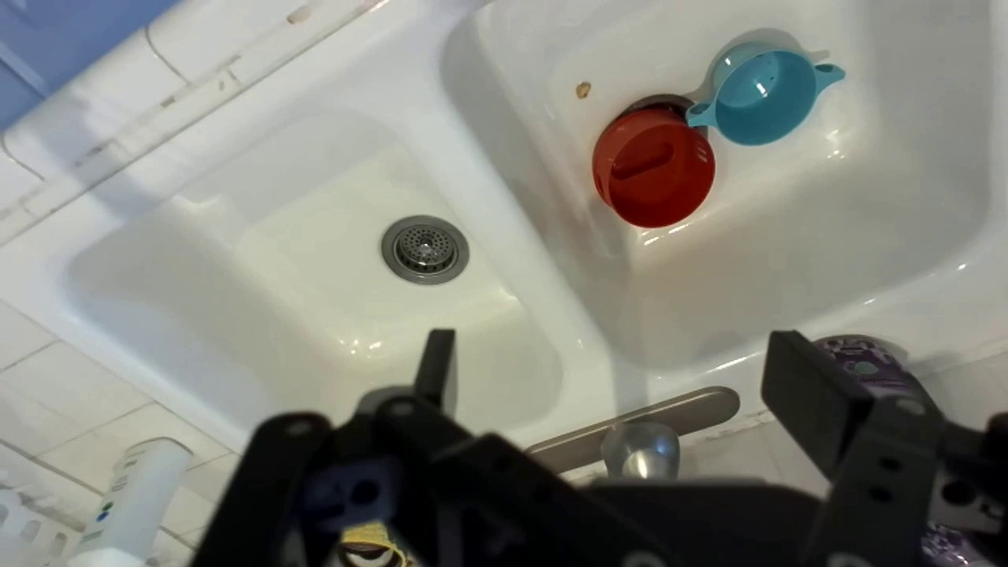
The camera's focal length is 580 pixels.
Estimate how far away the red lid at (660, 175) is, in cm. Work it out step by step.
True size ≈ 13.7 cm
Edge pixels: (607, 126), (696, 208)
Size in the image = √((696 − 607)² + (208 − 126)²) = 121 px
Distance from the camera = focal length × true size / size in the image = 580 × 13.7 / 121 = 65.7 cm
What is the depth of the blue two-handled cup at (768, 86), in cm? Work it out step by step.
True size ≈ 9.7 cm
Edge pixels: (745, 145), (783, 49)
Size in the image = √((783 − 745)² + (145 − 49)²) = 103 px
Distance from the camera = focal length × true size / size in the image = 580 × 9.7 / 103 = 54.6 cm
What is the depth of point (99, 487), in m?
0.730
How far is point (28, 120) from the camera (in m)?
0.420
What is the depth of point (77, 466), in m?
0.701
